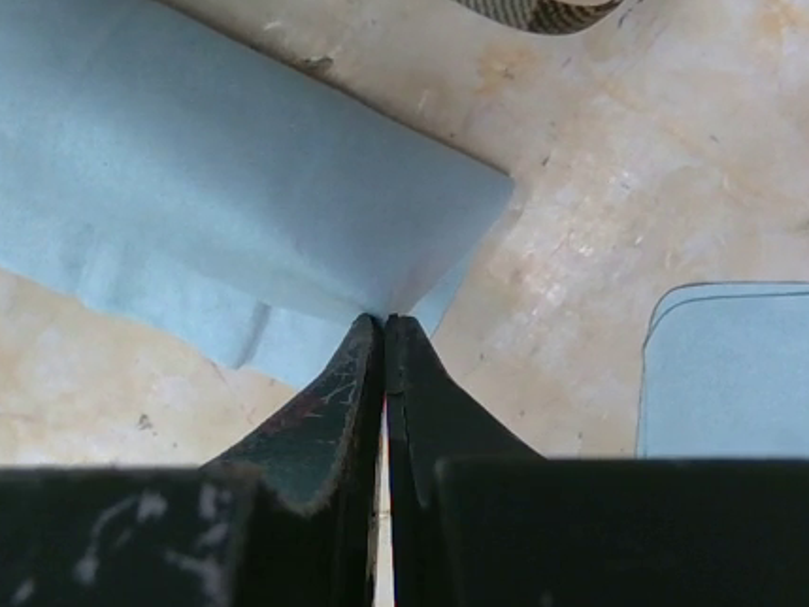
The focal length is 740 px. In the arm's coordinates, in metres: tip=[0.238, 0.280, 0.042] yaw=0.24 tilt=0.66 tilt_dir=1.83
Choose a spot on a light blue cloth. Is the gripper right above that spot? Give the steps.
Light blue cloth: pixel (759, 368)
Going straight down, the gripper lands at: (393, 286)
Gap right in the image ≈ 0.091 m
Gap up in the image ≈ -0.021 m
Image right, in the arm's axes = (cos(yaw), sin(yaw)) = (cos(0.24), sin(0.24)) = (0.971, 0.238)
Image up, in the arm's axes = (-sin(yaw), cos(yaw)) = (-0.238, 0.971)
Move = gap right · image right + gap up · image up = 0.091 · (0.971, 0.238) + (-0.021) · (-0.238, 0.971) = (0.093, 0.001) m
Target = tip + move = (0.238, 0.280) + (0.093, 0.001) = (0.331, 0.281) m
Distance to move = √(0.093² + 0.001²) = 0.093 m
Lined up (within 0.02 m)? 0.093 ≥ 0.02, so no
